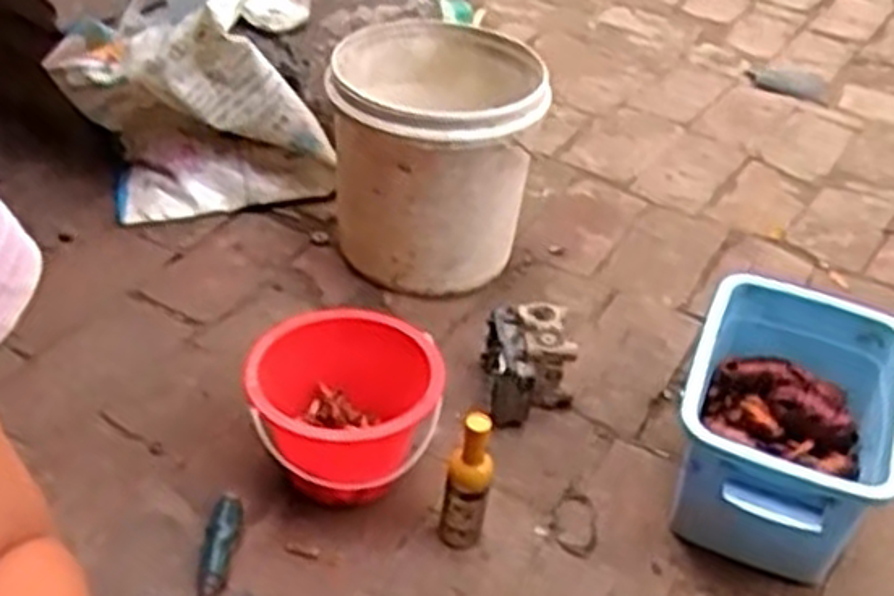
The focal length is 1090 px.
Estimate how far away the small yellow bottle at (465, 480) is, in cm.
99.6
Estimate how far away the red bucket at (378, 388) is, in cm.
107.8
